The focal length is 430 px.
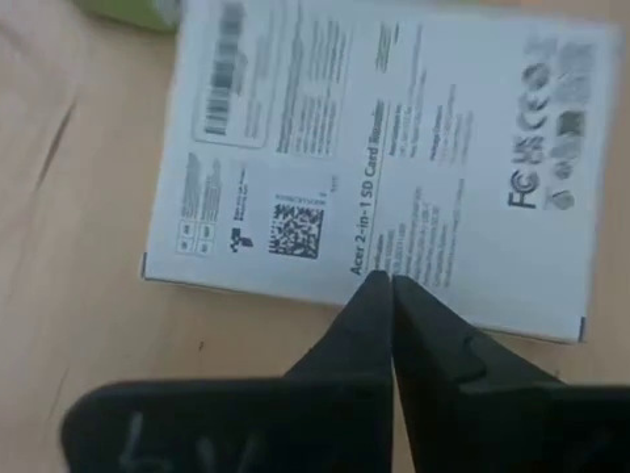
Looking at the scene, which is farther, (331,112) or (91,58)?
(91,58)

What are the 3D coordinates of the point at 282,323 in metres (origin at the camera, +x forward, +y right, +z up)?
(0.117, -0.008, -0.024)

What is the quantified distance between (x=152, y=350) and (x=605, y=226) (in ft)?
0.43

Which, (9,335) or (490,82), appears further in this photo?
(9,335)

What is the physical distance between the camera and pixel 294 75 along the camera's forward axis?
0.11 m

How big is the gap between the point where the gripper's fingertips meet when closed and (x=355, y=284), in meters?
0.01

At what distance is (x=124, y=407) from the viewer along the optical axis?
3.6cm

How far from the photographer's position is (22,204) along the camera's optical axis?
5.35 inches

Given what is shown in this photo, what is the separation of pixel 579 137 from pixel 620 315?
51mm

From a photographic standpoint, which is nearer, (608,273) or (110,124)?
(608,273)

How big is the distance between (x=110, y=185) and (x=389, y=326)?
0.10m

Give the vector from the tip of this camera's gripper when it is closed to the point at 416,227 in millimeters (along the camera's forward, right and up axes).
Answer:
(1, 6, 20)

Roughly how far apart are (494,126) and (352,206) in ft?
0.14

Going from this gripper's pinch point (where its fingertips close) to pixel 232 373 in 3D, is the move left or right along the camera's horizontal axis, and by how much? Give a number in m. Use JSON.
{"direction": "left", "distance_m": 0.042}

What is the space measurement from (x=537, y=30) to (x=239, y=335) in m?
0.11

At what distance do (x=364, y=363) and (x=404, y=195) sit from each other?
0.06 meters

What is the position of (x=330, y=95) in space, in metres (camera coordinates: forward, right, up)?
(0.113, 0.004, 0.037)

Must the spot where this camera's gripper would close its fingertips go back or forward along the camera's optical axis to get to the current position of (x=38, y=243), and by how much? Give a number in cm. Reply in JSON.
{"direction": "forward", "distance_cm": 2.5}

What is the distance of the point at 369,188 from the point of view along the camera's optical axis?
0.363 ft

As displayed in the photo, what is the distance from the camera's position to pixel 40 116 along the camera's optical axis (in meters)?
0.14

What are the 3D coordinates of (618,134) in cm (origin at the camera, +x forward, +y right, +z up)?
(12.0, 9.2, 3.1)

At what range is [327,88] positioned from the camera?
11.3 cm

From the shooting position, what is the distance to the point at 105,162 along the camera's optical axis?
0.445 ft

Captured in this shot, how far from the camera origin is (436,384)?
6.3 centimetres

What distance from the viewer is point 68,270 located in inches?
5.09
